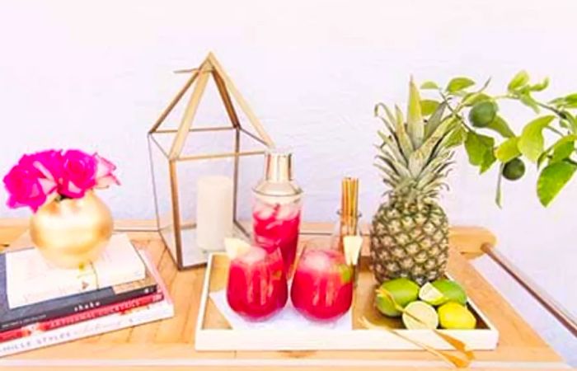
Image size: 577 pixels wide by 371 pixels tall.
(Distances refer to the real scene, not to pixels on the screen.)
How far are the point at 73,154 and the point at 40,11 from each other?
0.42 metres

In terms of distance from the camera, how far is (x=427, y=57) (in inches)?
43.5

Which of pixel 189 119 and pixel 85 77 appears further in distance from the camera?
pixel 85 77

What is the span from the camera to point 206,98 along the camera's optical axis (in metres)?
1.10

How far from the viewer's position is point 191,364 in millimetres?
695

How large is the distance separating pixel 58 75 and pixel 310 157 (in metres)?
0.53

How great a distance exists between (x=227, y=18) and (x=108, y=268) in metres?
0.54

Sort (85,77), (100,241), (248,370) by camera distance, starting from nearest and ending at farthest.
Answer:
(248,370) → (100,241) → (85,77)

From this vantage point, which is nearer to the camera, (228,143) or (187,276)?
(187,276)

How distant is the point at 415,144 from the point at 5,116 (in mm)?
809

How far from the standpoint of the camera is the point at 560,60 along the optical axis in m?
1.13

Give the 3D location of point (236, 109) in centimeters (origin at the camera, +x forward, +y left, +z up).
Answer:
(109, 10, 15)

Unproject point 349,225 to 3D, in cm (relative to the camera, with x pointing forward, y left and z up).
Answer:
(88, -10, -6)

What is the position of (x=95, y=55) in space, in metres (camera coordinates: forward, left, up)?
(1.07, 0.38, 0.25)

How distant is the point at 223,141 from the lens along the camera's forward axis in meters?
1.10

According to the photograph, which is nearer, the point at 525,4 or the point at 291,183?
the point at 291,183

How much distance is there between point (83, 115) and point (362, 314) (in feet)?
2.25

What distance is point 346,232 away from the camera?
874 mm

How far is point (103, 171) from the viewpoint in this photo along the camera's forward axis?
819 millimetres

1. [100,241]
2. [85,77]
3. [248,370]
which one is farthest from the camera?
[85,77]

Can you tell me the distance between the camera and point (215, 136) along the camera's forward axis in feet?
3.60

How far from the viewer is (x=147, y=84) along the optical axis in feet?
3.58

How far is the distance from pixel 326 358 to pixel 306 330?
0.05m
